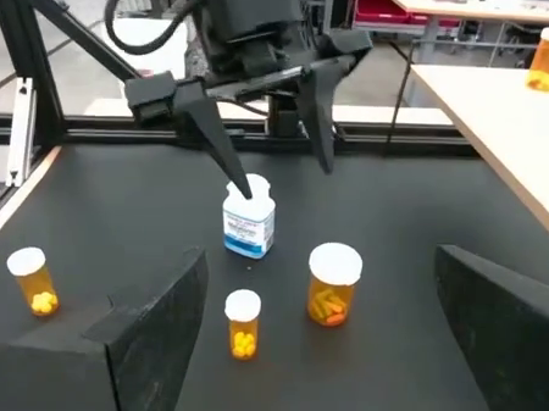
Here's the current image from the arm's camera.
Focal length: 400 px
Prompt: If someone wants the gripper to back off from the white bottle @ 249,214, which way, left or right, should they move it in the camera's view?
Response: right

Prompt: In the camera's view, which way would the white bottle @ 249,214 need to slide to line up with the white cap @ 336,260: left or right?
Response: right

